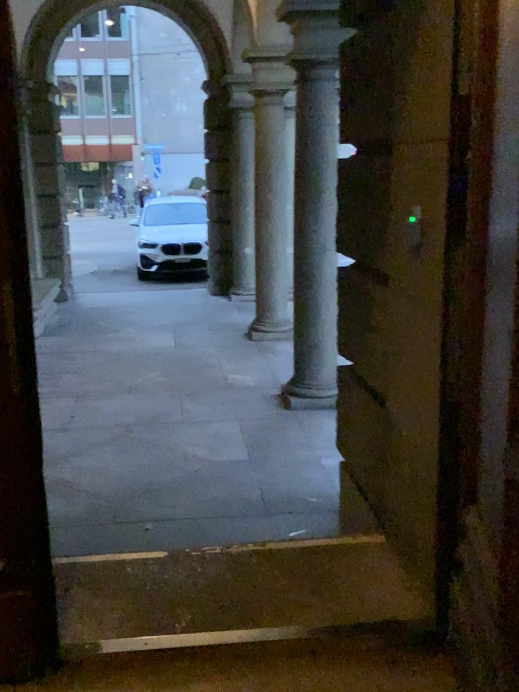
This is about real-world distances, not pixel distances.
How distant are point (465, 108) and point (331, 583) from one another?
1.59 meters

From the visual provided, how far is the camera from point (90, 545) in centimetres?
458

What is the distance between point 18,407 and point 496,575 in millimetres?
1279

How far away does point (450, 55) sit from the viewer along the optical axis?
7.34ft

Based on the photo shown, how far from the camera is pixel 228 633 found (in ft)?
8.04

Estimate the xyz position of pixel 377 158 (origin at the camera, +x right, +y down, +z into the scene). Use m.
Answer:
(0.46, -0.73, 3.15)

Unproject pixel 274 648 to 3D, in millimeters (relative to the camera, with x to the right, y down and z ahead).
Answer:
(44, 913, 2463)

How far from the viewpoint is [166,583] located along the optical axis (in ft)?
9.04

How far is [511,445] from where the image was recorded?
4.42ft

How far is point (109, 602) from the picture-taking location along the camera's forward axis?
2.61 meters

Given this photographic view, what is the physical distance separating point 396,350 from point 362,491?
3.92 ft

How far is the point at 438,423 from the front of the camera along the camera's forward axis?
8.13 ft

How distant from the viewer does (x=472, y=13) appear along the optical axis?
6.58 ft

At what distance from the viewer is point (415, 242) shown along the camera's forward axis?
2637mm

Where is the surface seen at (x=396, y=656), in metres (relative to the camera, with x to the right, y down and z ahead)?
(0.40, 0.91, 2.42)

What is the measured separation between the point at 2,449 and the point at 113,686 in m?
0.75
